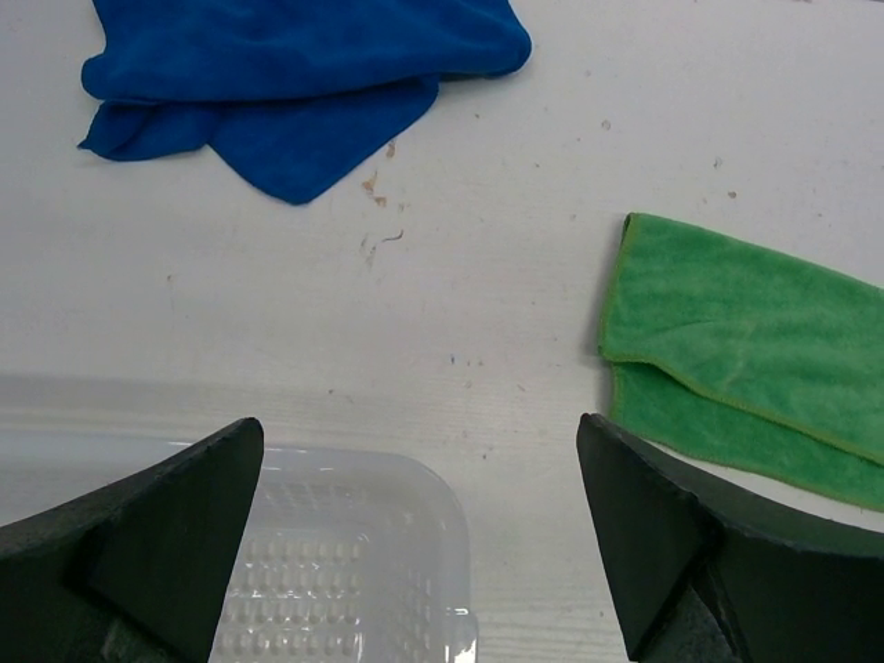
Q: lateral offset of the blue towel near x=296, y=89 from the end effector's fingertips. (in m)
Left by 0.091 meters.
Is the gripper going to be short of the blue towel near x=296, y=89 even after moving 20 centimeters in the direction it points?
Yep.
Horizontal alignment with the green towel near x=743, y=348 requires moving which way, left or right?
Right.
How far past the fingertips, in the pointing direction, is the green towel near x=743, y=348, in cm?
Around 15.3 centimeters.
